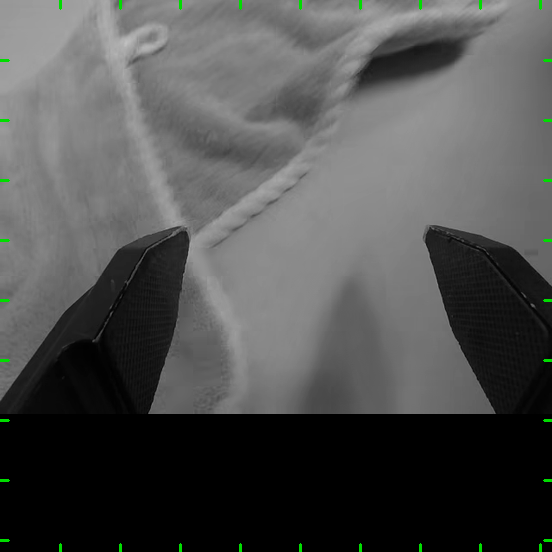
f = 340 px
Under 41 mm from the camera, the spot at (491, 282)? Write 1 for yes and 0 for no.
0
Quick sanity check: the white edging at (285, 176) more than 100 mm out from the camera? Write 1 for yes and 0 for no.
1
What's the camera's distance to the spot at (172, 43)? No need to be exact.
around 212 mm
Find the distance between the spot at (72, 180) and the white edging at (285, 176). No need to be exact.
around 107 mm
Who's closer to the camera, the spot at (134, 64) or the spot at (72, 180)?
the spot at (72, 180)
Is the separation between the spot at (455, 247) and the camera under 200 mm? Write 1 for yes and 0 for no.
1
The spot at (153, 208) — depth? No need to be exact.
around 151 mm
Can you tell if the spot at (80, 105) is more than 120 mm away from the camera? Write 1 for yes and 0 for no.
1
